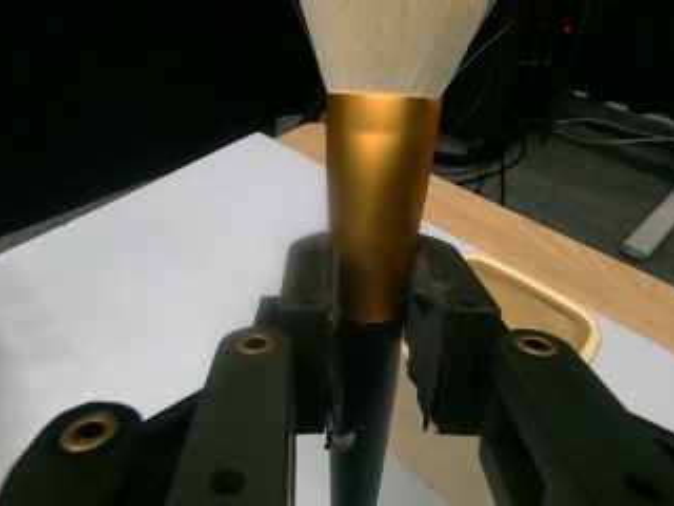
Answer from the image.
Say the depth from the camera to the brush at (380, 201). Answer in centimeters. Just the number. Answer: 7.6
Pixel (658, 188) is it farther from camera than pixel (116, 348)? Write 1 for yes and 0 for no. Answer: 1
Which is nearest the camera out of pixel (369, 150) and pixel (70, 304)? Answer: pixel (369, 150)
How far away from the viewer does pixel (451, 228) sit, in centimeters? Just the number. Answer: 46.6
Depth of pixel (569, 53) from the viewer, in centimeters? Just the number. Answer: 135.0
